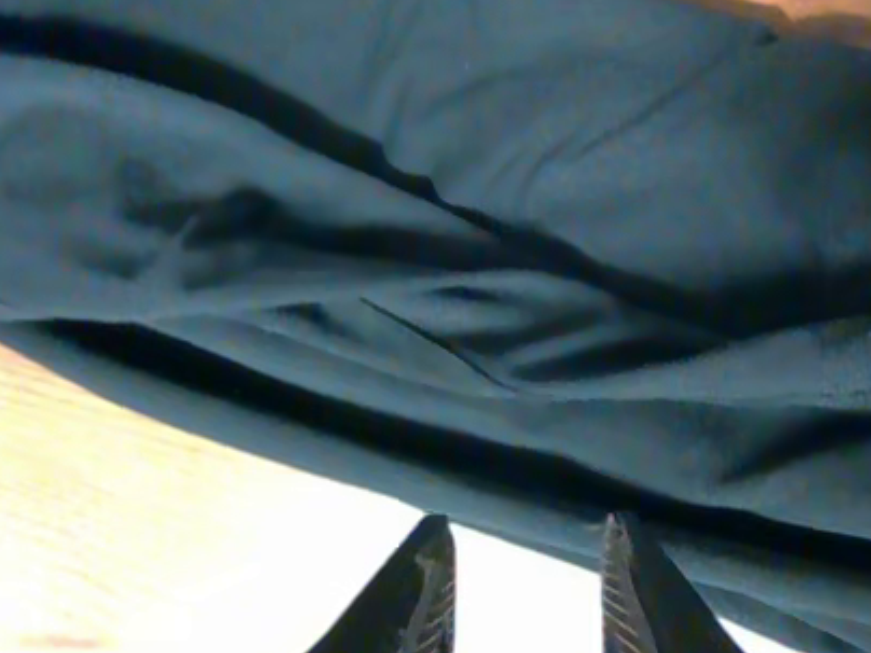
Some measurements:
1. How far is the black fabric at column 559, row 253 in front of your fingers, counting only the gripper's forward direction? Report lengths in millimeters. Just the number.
102
